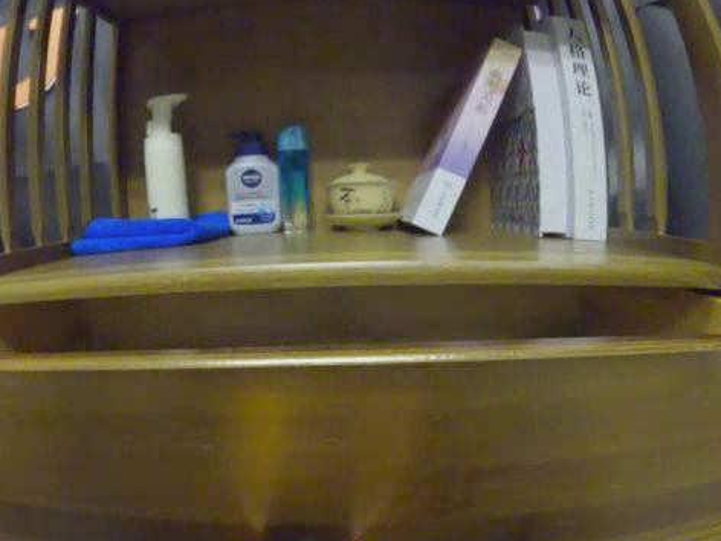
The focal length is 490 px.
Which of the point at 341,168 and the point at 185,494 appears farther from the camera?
the point at 341,168

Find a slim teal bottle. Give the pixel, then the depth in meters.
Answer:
(295, 178), 0.543 meters

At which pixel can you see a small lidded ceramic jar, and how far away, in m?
[359,191], 0.502 m

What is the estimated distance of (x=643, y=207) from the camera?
38.7 centimetres

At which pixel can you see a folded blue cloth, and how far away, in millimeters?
(148,236), 435 millimeters

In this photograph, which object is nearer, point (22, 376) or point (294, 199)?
point (22, 376)

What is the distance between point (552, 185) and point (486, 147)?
0.163m

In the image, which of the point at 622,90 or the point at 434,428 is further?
the point at 622,90

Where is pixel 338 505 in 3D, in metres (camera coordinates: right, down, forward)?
(-0.005, 0.078, 0.129)

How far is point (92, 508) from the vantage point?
0.124 m

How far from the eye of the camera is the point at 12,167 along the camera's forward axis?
1.105ft

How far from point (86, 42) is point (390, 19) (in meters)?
0.361

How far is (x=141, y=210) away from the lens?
571 millimetres

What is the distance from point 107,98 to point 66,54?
0.124 m

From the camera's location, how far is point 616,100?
37.2 centimetres

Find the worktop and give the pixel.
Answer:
[324, 265]

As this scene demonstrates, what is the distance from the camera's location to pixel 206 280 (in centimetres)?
25.6

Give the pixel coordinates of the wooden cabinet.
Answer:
(697, 104)

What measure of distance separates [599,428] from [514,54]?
412 millimetres

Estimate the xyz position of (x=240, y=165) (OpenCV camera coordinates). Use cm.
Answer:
(-13.0, -13.9, 53.2)

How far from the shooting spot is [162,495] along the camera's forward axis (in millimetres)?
125

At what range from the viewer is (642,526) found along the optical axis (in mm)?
138

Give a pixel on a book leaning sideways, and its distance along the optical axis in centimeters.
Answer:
(462,138), 42.4 centimeters
